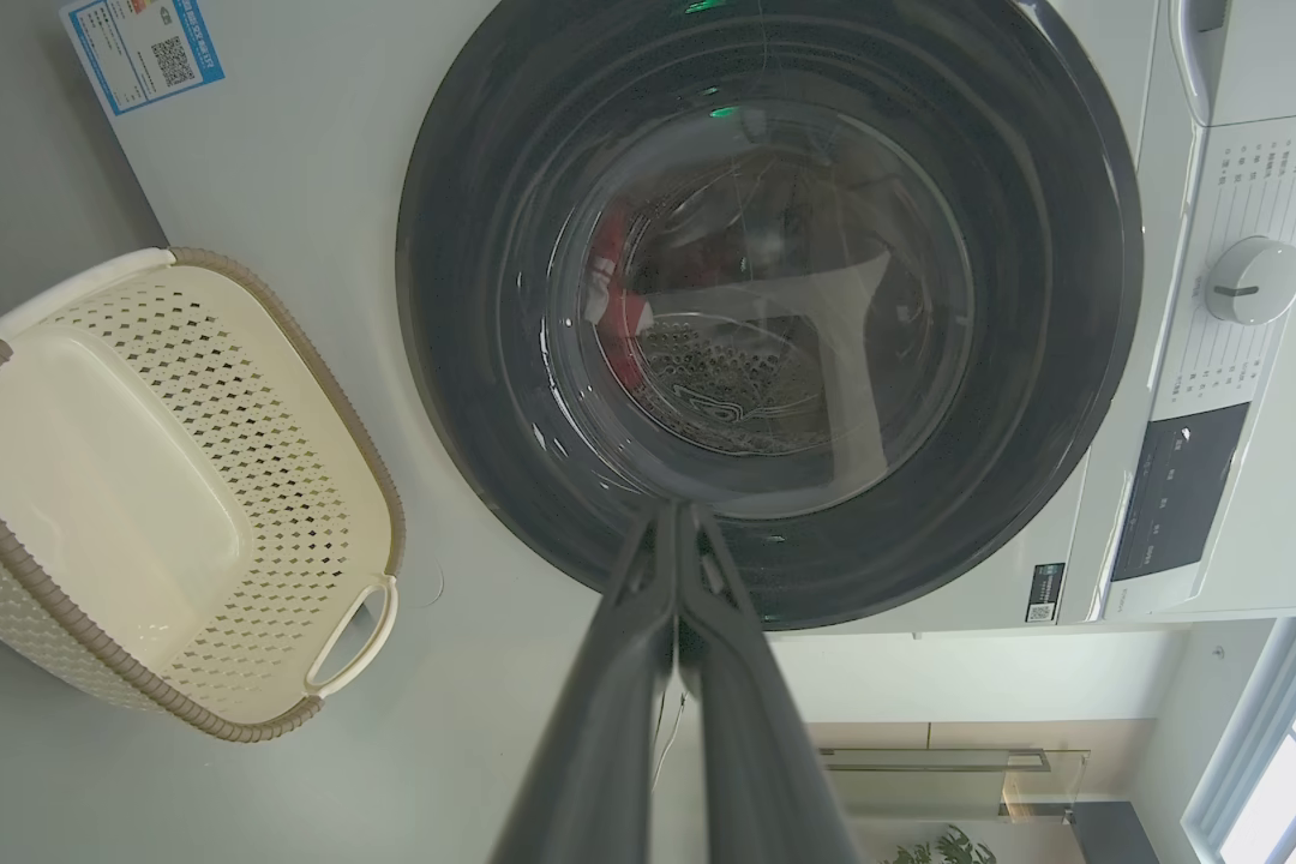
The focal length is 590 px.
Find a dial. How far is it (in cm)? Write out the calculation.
Pixel: (1254, 279)
Endpoints: (1241, 325), (1265, 237)
Size in pixels = √((1265 - 1241)² + (325 - 237)²) = 91 px
Real size ≈ 4.9 cm
Depth = focal length · real size / size in pixels = 590 · 4.9 / 91 = 31.8 cm
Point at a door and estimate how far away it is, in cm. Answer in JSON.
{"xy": [1068, 396], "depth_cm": 33.1}
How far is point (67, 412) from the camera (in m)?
0.386
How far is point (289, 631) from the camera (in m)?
0.417
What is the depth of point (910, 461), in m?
0.403
